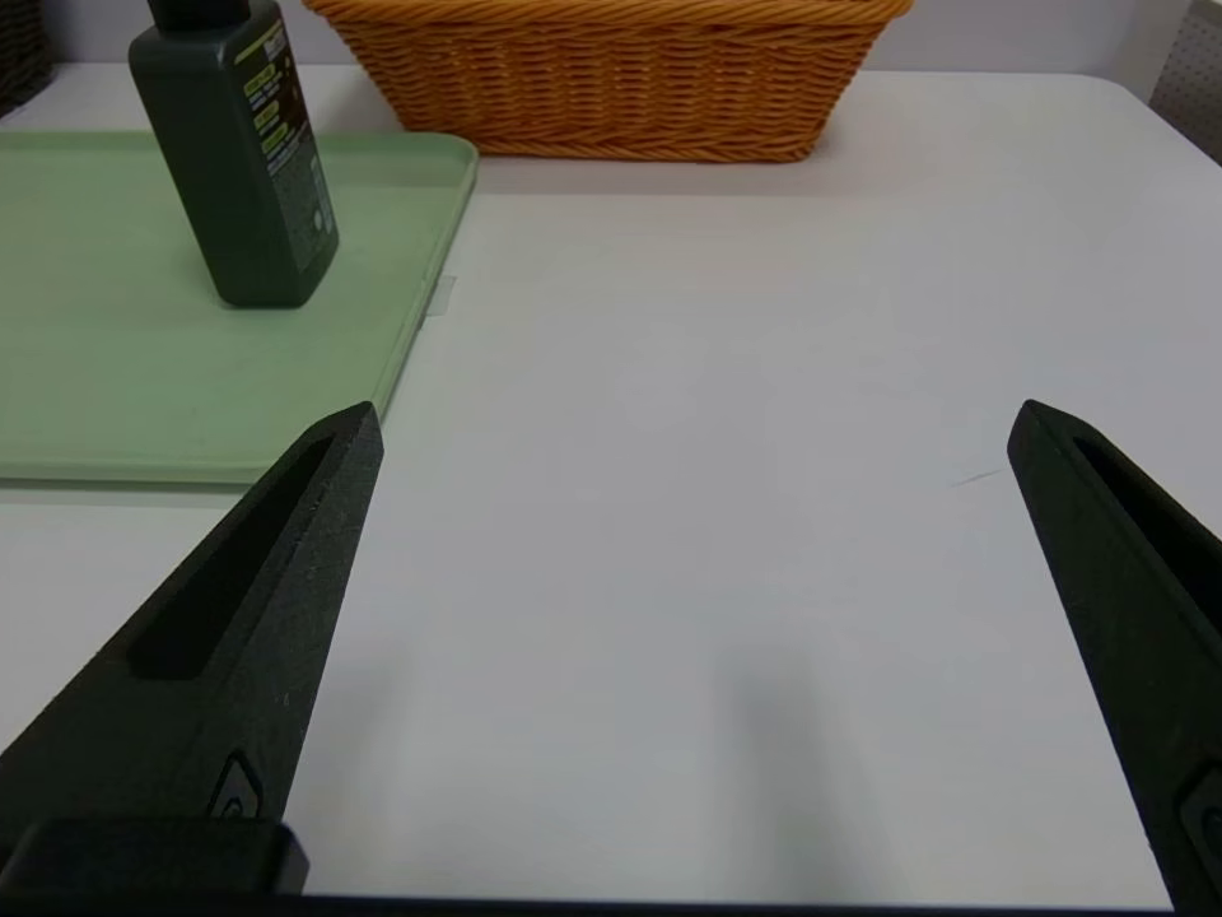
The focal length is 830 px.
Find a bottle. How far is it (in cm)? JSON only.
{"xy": [210, 61], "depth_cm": 27.1}
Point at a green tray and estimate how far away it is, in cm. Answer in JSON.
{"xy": [29, 352], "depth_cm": 31.9}
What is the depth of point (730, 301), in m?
0.349
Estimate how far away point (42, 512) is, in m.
0.259
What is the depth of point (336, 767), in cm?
19.7
